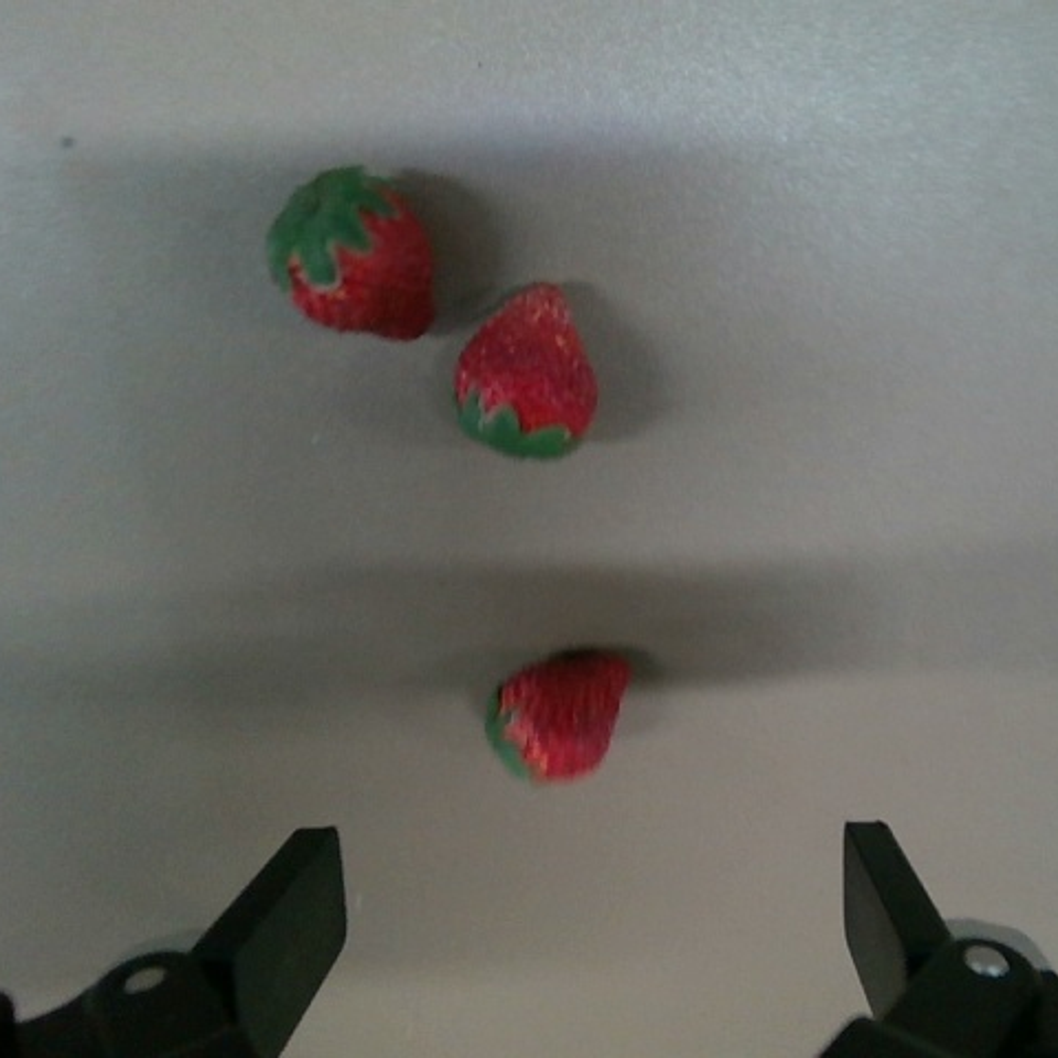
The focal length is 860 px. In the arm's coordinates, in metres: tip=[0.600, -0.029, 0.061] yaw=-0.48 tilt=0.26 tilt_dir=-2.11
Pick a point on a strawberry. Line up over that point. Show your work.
Strawberry: pixel (349, 247)
Going straight down, the gripper lands at: (609, 686)
Error right in the picture ≈ -0.045 m
Error up in the picture ≈ 0.108 m
Picture right, in the arm's axes = (cos(yaw), sin(yaw)) = (cos(-0.48), sin(-0.48)) = (0.887, -0.462)
Picture up, in the arm's axes = (-sin(yaw), cos(yaw)) = (0.462, 0.887)
Move = error right * picture right + error up * picture up = -0.045 * (0.887, -0.462) + 0.108 * (0.462, 0.887) = (0.010, 0.117) m
Goal = tip + move = (0.600, -0.029) + (0.010, 0.117) = (0.610, 0.088) m
Distance to move = sqrt(0.010^2 + 0.117^2) = 0.117 m
Lined up already (within 0.02 m)? 0.117 >= 0.02, so no
